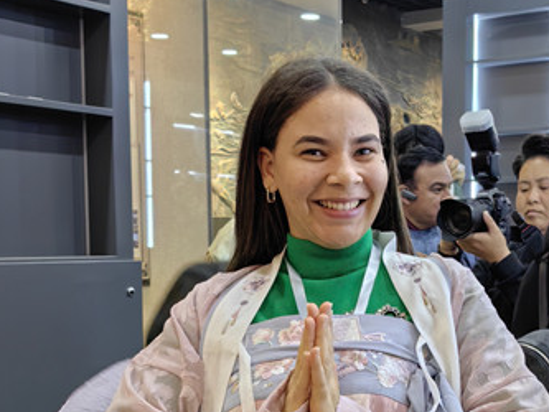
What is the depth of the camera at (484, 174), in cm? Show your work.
Endpoints: (464, 113), (482, 232)
True span ~ 31.6 cm
Span in pixels = sqrt((482 - 464)**2 + (232 - 113)**2) = 120 px
Focal length ~ 1030 px
Depth = focal length * true span / span in pixels = 1030 * 31.6 / 120 = 271.2 cm
